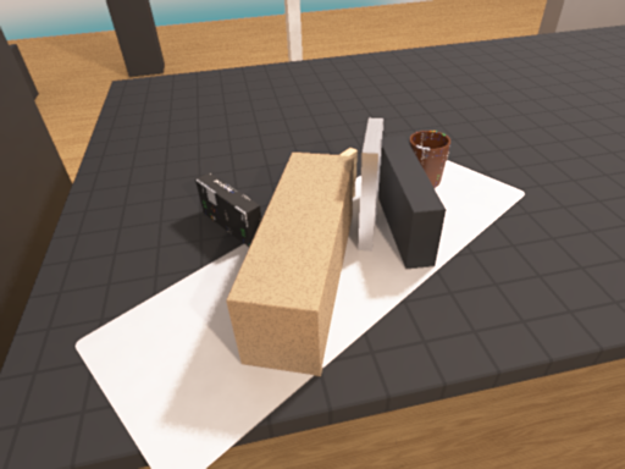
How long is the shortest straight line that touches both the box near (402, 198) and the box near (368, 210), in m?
0.009 m
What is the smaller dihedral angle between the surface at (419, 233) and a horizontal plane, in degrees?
90°
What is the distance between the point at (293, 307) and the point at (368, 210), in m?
0.190 m
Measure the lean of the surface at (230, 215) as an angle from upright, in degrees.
0°
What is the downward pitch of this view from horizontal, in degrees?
40°
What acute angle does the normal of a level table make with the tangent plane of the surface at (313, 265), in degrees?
90°
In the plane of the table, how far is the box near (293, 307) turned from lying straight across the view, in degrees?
79°
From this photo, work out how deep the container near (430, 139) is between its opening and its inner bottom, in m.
0.059 m
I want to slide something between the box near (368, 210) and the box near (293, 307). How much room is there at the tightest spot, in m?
0.015 m
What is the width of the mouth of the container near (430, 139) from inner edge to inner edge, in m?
0.053 m
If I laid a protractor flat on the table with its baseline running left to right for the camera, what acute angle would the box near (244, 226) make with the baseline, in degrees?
46°
